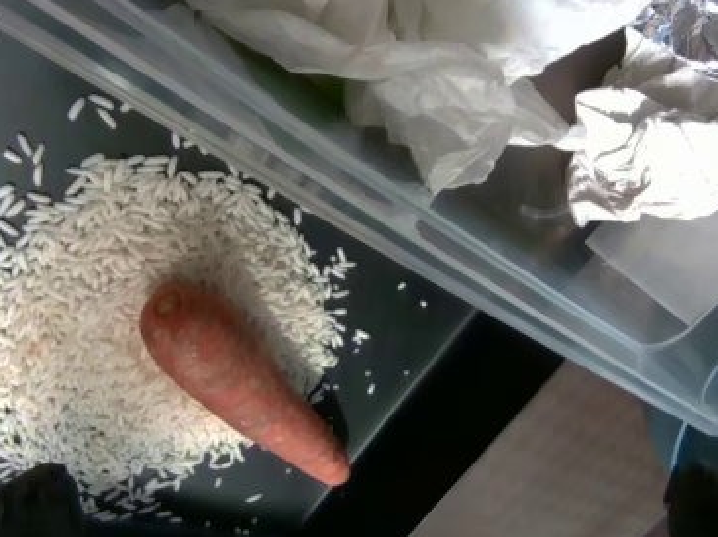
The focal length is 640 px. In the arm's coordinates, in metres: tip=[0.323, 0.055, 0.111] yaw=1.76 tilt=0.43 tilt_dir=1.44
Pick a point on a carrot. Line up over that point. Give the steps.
Carrot: at (205, 349)
Spot straight below the gripper: (206, 177)
Offset right in the image ~ -0.011 m
Offset up in the image ~ -0.039 m
Image right, in the arm's axes = (cos(yaw), sin(yaw)) = (cos(1.76), sin(1.76)) = (-0.188, 0.982)
Image up, in the arm's axes = (-sin(yaw), cos(yaw)) = (-0.982, -0.188)
Move = offset right * image right + offset up * image up = -0.011 * (-0.188, 0.982) + (-0.039) * (-0.982, -0.188) = (0.040, -0.003) m
Target = tip + move = (0.323, 0.055) + (0.040, -0.003) = (0.363, 0.052) m
Length of the move = sqrt(0.040**2 + (-0.003)**2) = 0.040 m
Lined up before the move (within 0.02 m)? 0.040 >= 0.02, so no
